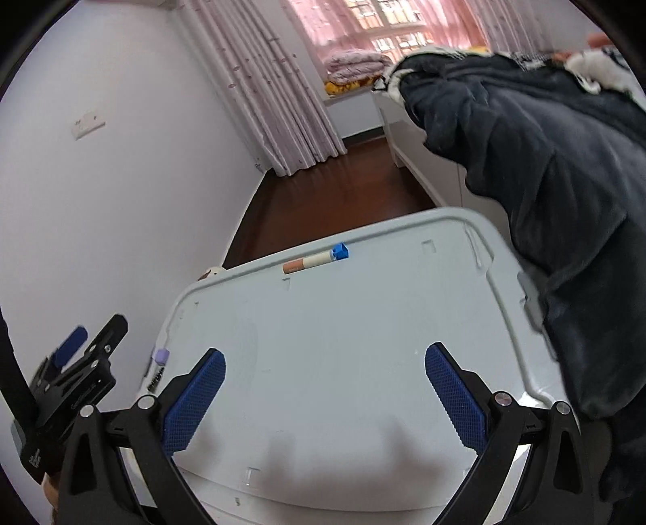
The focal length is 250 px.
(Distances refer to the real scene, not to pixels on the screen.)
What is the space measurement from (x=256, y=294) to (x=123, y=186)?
0.74 meters

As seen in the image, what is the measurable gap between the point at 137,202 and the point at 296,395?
0.89 m

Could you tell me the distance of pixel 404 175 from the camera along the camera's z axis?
125.1cm

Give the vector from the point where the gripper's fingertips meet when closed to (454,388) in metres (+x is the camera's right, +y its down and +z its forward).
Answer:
(0.048, 0.004, -0.051)

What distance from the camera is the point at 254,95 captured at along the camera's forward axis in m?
1.37

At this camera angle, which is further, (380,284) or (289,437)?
(380,284)

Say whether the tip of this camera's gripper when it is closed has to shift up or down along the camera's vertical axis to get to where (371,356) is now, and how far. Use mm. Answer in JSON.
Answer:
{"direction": "down", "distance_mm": 47}

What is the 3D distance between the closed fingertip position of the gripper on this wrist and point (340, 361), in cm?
15.3

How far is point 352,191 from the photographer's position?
1340 millimetres

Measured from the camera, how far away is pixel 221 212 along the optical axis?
1214 mm

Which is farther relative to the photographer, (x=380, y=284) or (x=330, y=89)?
(x=330, y=89)

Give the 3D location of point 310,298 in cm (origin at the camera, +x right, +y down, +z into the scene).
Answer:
(-2.1, 2.5, 35.6)

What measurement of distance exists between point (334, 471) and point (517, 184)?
38.0cm

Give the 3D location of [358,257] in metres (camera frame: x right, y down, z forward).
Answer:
(0.050, -0.035, 0.370)

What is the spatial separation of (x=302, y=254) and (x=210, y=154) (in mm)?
1210

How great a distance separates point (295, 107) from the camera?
1444 mm

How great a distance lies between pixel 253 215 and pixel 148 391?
52.64 inches

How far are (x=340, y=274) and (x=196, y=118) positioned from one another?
1.41m

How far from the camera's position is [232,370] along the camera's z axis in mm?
323

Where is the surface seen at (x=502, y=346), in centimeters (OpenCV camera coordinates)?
(18.0, 6.7, 20.0)

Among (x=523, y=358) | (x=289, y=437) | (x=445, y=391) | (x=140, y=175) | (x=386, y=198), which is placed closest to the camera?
(x=445, y=391)

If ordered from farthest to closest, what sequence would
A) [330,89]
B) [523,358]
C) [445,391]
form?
[330,89] > [523,358] > [445,391]

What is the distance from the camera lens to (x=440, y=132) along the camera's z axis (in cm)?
33.9

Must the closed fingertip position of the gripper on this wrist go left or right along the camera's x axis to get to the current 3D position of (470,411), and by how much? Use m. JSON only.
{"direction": "right", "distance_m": 0.048}

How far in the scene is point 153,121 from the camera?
76.1 cm

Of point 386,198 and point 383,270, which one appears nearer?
point 383,270

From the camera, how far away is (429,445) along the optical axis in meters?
0.17
